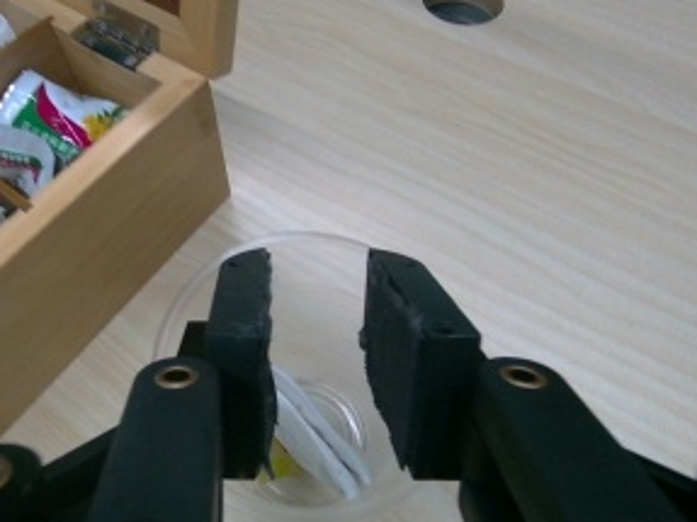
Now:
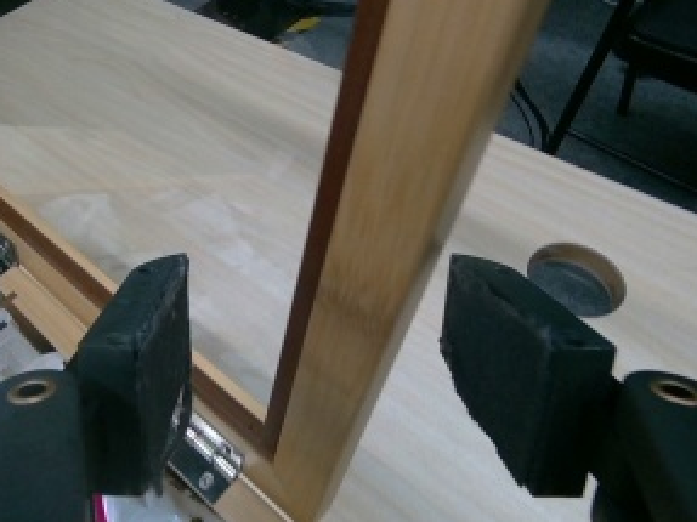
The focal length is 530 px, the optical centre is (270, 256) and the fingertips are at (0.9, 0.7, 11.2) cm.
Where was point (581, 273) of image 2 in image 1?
[469, 6]
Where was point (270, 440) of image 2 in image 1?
out of view
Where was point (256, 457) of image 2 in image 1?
[165, 15]
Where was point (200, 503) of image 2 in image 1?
[126, 73]
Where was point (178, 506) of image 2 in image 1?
[107, 98]
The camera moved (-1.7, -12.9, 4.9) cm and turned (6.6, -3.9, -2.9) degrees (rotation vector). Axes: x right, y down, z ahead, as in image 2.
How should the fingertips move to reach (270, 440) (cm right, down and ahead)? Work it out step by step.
Match in image 1: out of view, so can't triangulate
Estimated depth: about 15.3 cm
Right of the camera = (x - centre x) * depth / focal length = (270 - 270) * 15.3 / 530 = 0.0 cm
Down from the camera = (y - centre y) * depth / focal length = (440 - 256) * 15.3 / 530 = 5.3 cm
From the fingertips = (right, down, depth) - fingertips = (0.0, 5.3, 15.3) - (0.9, 0.7, 11.2) = (-0.9, 4.6, 4.1) cm
Between the fingers? no
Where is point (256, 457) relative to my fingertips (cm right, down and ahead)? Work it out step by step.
Match in image 1: (165, 15)
Lens distortion: small
Corrected for the turn = (165, 15) rotated by (-6.6, 3.9, 2.9) degrees = (216, 84)
Shift in y = 84 - 457 = -373 px
Pixels from centre = 84 - 256 = -172 px
Depth = (focal length * move down - pixels from centre * move ahead) / shift = (530 * (-12.9) - (-172) * 4.9) / (-373) = (-6837 - (-842.8)) / (-373) = -5994.2 / (-373) = 16.1 cm
Right of the camera = (x - centre x) * depth / focal length = (256 - 270) * 16.1 / 530 = -0.4 cm
Down from the camera = (y - centre y) * depth / focal length = (457 - 256) * 16.1 / 530 = 6.1 cm
From the fingertips = (right, down, depth) - fingertips = (-0.4, 6.1, 16.1) - (0.9, 0.7, 11.2) = (-1.3, 5.4, 4.9) cm
Between the fingers? no
